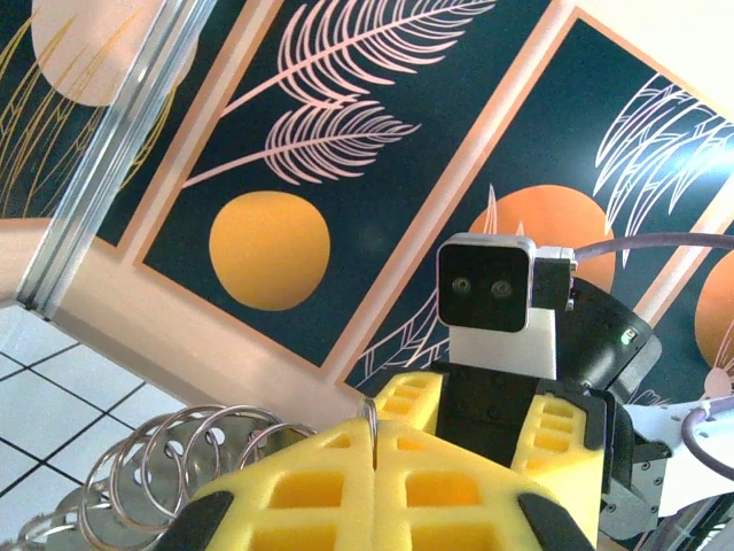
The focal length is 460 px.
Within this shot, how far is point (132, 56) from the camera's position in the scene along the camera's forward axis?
22.89 inches

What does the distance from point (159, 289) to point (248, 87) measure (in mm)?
320

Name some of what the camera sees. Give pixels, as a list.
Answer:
- keyring (172, 454)

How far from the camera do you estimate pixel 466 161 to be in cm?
63.9

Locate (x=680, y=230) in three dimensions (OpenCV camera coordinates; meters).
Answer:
(0.457, -0.069, 0.650)

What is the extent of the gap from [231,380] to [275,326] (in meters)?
0.111

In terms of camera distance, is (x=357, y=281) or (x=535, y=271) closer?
(x=535, y=271)

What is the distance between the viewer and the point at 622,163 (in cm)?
63.6

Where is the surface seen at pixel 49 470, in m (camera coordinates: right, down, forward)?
(-0.287, 0.175, 0.409)

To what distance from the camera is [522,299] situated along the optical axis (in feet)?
0.659

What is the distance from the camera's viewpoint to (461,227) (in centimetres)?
65.5

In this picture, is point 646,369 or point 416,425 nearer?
point 416,425

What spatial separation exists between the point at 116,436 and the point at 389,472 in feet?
1.708

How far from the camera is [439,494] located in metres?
0.073

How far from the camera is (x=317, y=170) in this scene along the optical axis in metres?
0.645

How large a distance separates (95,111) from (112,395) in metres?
0.359

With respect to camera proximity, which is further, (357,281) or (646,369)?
(357,281)

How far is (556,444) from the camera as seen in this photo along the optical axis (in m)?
0.148
